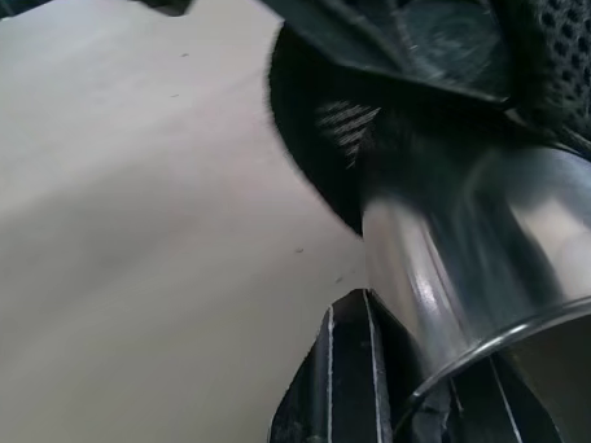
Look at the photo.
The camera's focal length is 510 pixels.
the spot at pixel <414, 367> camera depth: 2.6 inches.
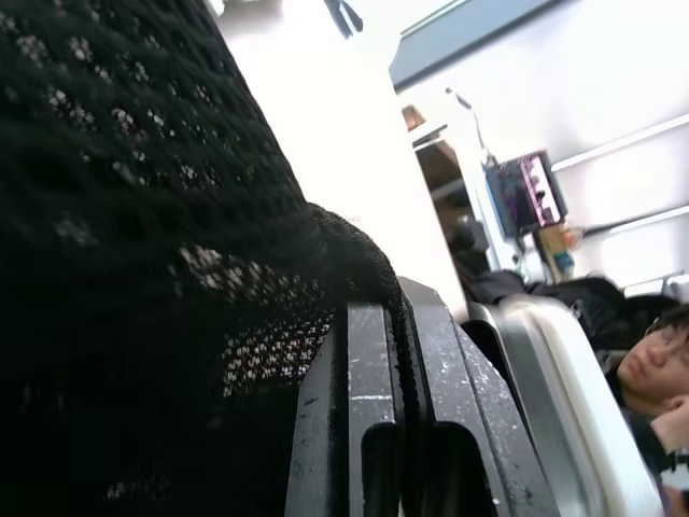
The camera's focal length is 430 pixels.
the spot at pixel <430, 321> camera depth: 2.9 inches.
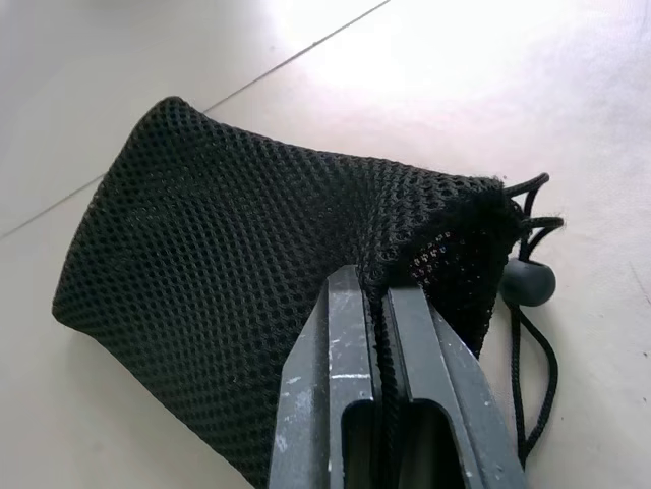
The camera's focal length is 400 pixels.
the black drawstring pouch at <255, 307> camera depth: 4.2 inches.
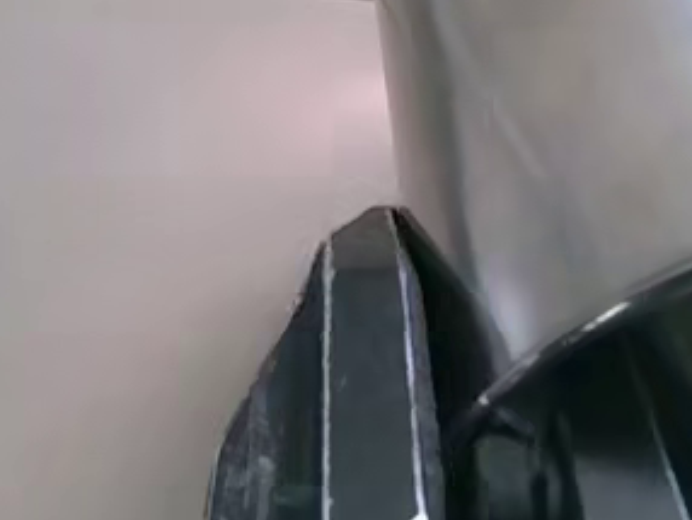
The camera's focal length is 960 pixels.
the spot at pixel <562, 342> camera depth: 2.4 inches.
